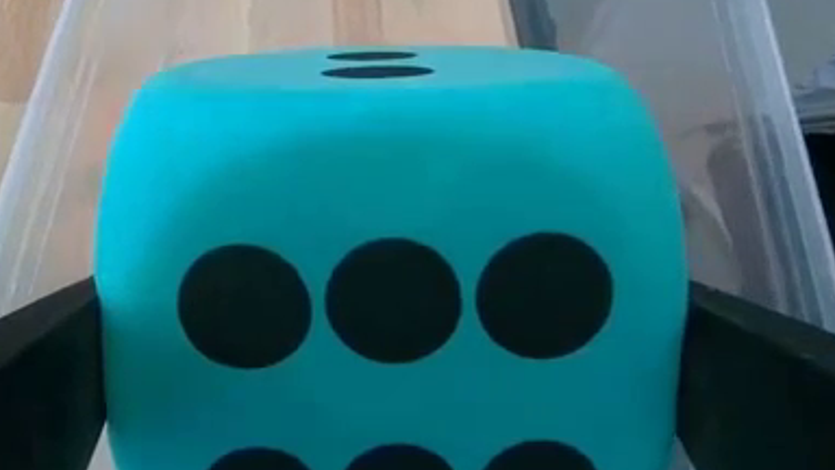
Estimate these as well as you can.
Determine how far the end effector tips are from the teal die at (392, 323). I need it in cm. 2.2
